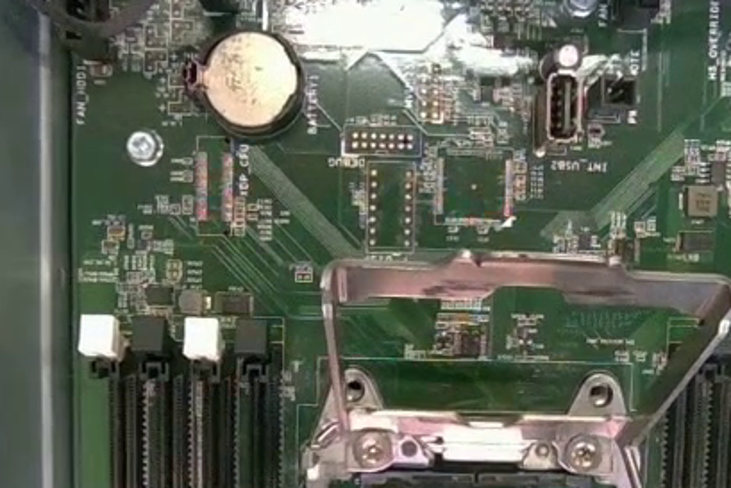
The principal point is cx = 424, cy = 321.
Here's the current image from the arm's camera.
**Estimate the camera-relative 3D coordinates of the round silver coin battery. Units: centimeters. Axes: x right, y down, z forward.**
[-3.7, -5.1, 14.9]

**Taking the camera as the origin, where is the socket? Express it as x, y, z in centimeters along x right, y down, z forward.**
[2.5, -1.0, 16.0]

